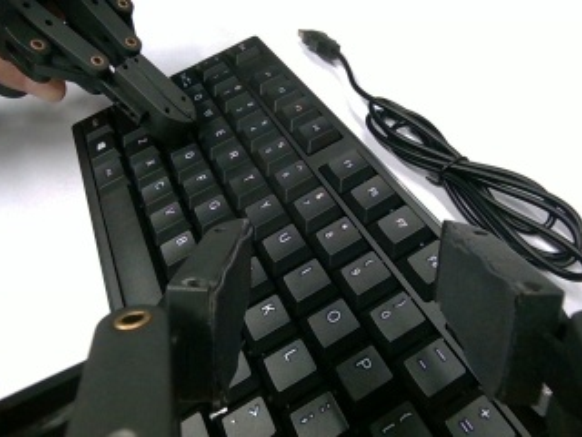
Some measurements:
Prompt: Which lies at the greater depth: the point at (159, 24) or the point at (230, 117)? Tell me briefly.
Response: The point at (159, 24) lies farther out.

Prompt: Who is nearer to the camera, the point at (88, 212) or the point at (513, 401)? Tell me briefly.
Response: The point at (513, 401), I think.

Prompt: Which sits closer to the camera, the point at (17, 152) or the point at (459, 396), in this frame? Tell me briefly.
Response: the point at (459, 396)

Prompt: is the point at (361, 113) closer than 110 millimetres to the camera
Response: no

Prompt: How far would I have to move to get from the point at (159, 24) to the point at (513, 401) in a straight line? Tell me briefly.
Response: Just about 358 millimetres.

